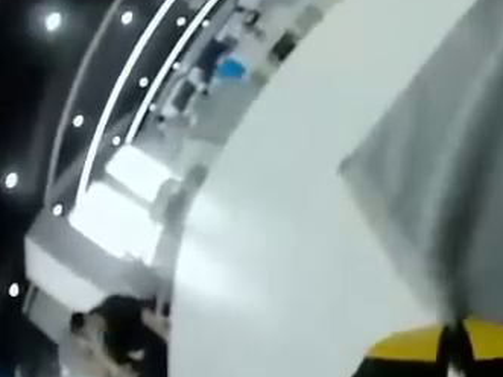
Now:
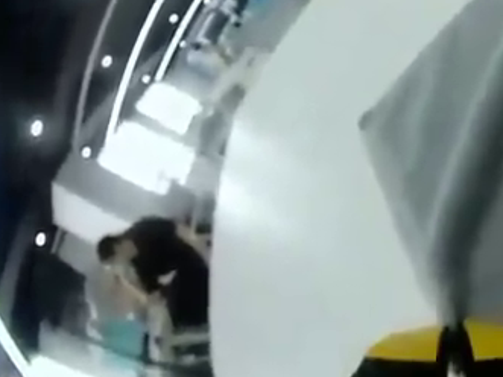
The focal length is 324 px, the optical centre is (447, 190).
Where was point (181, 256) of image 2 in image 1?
[149, 332]
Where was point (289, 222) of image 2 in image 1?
[214, 360]
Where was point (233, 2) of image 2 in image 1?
[200, 71]
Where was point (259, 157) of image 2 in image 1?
[198, 278]
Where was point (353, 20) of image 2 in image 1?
[264, 157]
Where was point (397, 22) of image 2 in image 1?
[283, 184]
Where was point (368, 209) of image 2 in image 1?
out of view
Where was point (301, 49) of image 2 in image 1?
[234, 166]
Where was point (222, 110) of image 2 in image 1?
[186, 187]
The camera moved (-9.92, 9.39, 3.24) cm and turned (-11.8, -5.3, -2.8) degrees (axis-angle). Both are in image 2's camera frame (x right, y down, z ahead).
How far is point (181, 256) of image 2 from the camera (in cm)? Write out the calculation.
Match in image 1: (149, 332)
Lens distortion: too large to triangulate
Depth by eye ≈ 125.2 cm
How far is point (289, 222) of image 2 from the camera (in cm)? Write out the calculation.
Match in image 1: (214, 360)
Lens distortion: too large to triangulate
Depth by eye ≈ 29.4 cm
